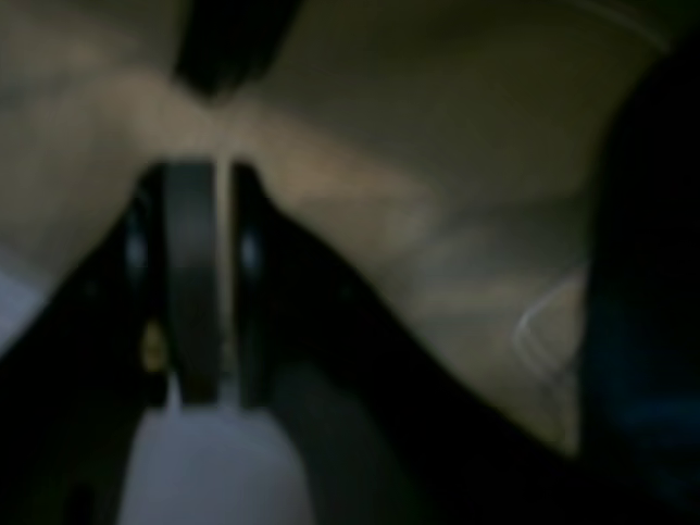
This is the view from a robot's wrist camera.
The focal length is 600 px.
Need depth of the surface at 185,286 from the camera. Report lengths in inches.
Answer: 4in
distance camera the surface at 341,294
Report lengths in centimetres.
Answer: 8cm
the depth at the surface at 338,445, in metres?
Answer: 0.08m
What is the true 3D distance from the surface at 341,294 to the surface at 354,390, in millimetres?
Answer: 17mm
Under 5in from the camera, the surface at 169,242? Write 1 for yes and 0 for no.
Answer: 1
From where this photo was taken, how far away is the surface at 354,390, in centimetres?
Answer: 7cm
